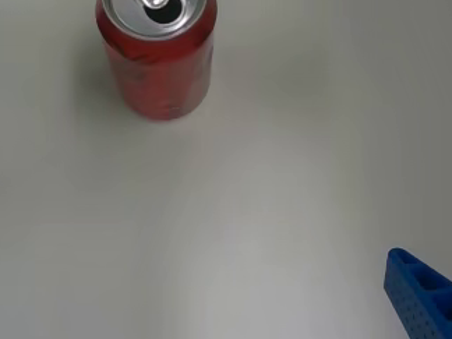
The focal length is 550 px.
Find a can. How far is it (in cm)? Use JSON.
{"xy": [156, 25], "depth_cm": 28.1}
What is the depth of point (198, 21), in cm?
28.4
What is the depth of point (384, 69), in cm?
40.8
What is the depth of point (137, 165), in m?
0.384
